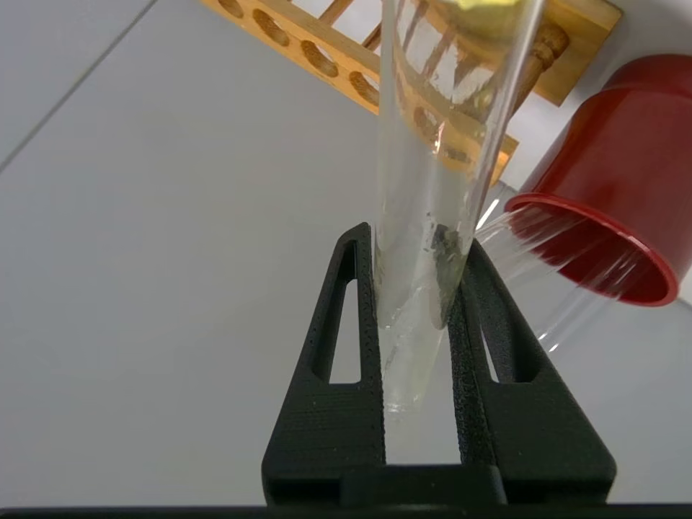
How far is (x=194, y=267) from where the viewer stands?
0.430 meters

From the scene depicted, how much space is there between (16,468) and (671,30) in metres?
0.558

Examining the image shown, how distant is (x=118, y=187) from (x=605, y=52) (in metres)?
0.414

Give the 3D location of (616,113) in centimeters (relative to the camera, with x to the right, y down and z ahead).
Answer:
(11.7, -6.3, 19.3)

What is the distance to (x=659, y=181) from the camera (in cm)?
17.4

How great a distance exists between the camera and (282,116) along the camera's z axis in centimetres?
44.2

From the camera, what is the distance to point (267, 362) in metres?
0.410

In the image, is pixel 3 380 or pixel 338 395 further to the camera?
pixel 3 380

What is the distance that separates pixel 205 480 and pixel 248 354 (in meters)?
0.110

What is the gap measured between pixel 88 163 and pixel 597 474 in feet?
1.638

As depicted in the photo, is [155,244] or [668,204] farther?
[155,244]

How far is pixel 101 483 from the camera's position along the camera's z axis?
408 millimetres

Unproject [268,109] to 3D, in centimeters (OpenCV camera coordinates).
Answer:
(-7.3, -14.3, 44.4)

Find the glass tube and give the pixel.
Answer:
(427, 216)

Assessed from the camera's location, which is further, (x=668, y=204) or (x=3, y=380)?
(x=3, y=380)

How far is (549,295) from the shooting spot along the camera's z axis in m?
0.392

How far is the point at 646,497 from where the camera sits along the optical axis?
361 mm

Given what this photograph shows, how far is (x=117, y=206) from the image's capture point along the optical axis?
44.6cm
